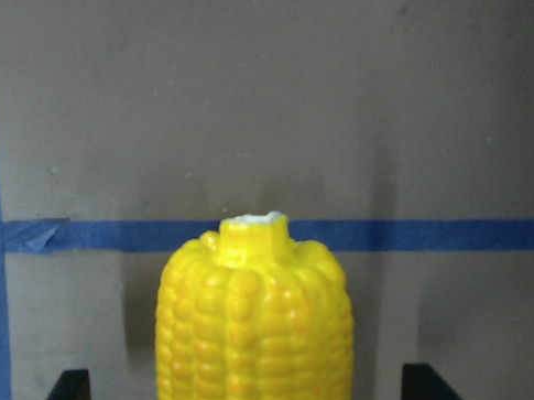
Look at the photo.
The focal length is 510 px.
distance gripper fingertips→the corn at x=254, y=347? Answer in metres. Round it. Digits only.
0.05
